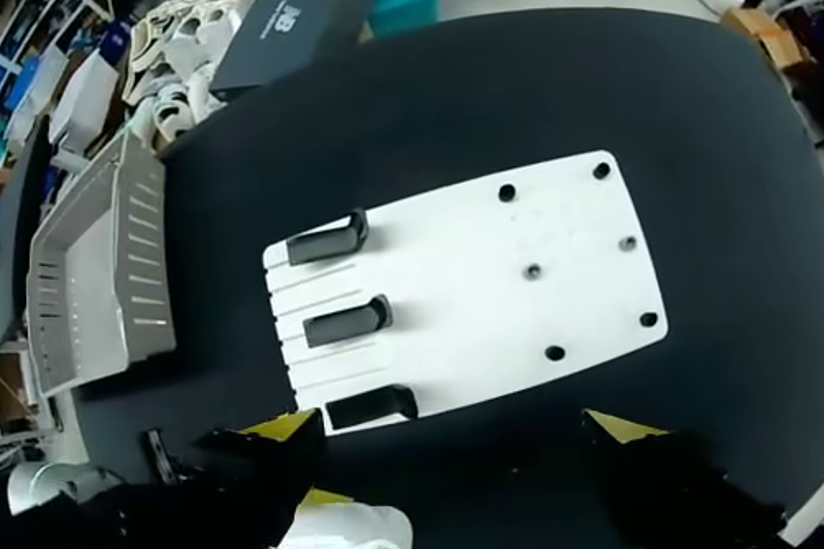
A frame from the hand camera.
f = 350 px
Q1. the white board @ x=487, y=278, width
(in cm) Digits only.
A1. 15.9

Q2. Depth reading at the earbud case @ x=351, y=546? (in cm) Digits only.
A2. 9.5

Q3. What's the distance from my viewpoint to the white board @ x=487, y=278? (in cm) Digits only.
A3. 24.7

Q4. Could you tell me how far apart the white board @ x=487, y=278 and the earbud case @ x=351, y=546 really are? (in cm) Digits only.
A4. 19.1

